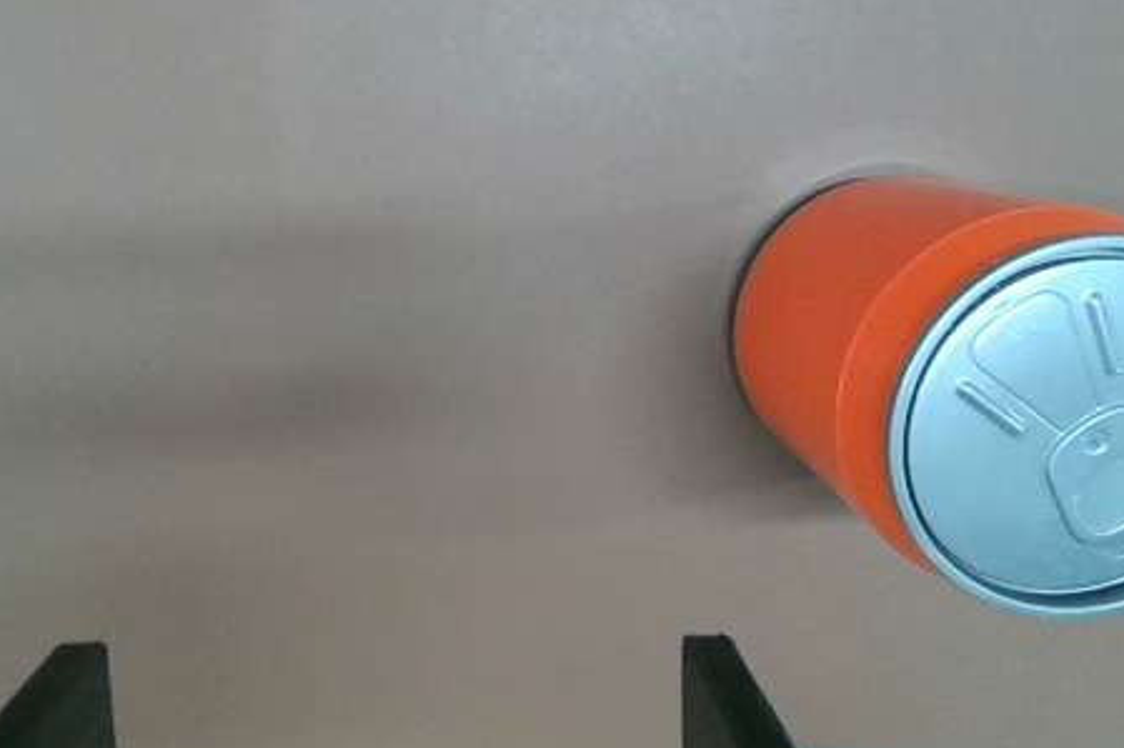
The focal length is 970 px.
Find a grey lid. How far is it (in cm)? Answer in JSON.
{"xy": [1075, 406], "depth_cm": 39.1}
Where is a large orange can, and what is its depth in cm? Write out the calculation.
Position in the image: (1015, 376)
Edges: (962, 586), (1034, 200)
Span in the image = √((1034 - 962)² + (586 - 200)²) = 393 px
Physical span ≈ 16.8 cm
Depth = focal length · physical span / span in the image = 970 · 16.8 / 393 = 41.5 cm
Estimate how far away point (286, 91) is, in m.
0.56
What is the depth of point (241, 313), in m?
0.59
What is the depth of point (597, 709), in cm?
64.5
